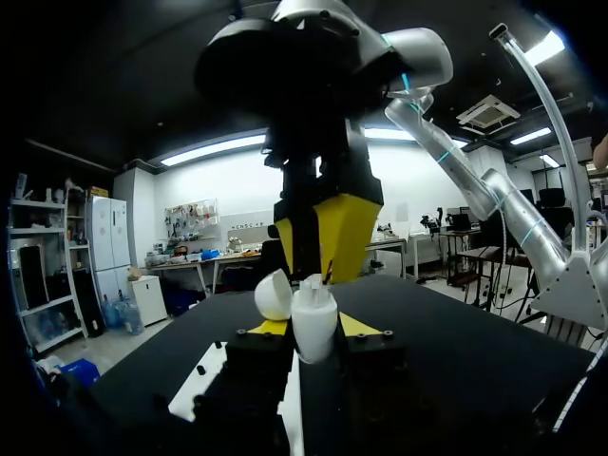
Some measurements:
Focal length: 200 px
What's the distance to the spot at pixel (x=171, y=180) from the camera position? 116.3 in
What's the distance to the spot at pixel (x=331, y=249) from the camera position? 3.2 in
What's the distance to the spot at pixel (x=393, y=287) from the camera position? 21.6 in
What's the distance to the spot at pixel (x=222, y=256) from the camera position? 104.7 in
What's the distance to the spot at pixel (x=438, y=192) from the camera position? 128.7 in
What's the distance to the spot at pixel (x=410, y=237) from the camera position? 107.7 in
